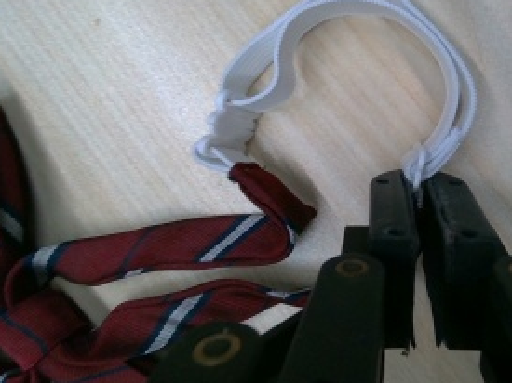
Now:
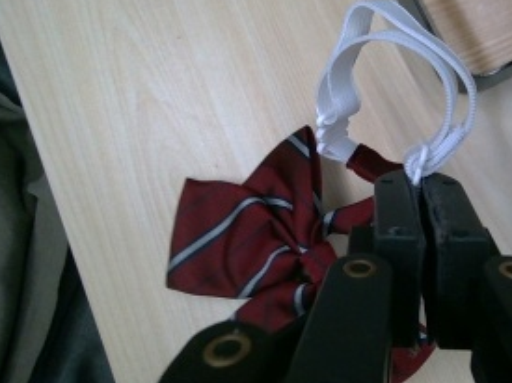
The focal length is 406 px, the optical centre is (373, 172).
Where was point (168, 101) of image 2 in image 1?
out of view
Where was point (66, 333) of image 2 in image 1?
out of view
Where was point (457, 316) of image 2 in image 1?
on the gripper
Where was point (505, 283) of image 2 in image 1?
on the gripper
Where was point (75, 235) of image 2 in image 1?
out of view
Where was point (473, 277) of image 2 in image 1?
on the gripper
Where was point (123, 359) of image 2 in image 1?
out of view
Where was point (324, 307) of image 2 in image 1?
on the gripper
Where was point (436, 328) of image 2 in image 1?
on the gripper
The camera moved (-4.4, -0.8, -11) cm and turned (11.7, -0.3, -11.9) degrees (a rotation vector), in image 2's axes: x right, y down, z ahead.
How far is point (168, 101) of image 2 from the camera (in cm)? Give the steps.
Same point in image 1: out of view, so can't triangulate
Depth by eye ≈ 23.6 cm
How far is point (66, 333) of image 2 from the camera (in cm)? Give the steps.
Same point in image 1: out of view, so can't triangulate
Depth by eye ≈ 30.5 cm
